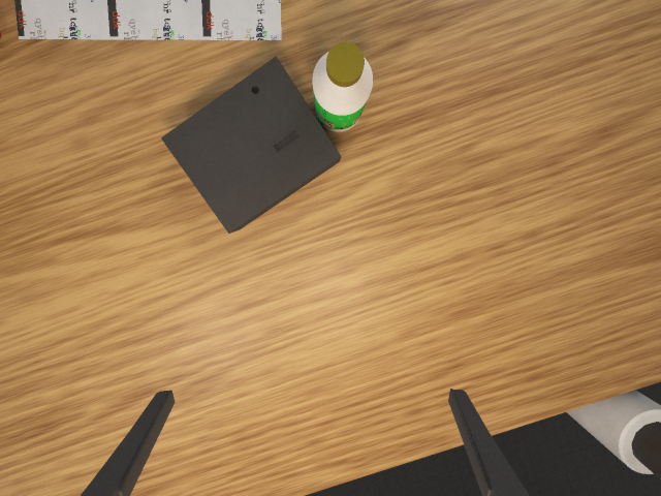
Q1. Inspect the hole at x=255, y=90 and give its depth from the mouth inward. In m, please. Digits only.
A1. 0.005

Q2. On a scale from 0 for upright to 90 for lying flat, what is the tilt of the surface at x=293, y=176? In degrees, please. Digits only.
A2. 90

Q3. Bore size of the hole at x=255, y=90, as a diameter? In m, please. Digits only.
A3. 0.008

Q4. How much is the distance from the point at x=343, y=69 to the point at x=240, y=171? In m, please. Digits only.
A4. 0.156

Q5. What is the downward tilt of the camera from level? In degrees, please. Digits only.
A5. 83

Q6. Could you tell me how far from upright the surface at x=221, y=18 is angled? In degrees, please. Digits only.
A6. 90

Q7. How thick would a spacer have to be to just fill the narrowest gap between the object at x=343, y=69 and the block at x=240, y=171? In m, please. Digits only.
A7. 0.006

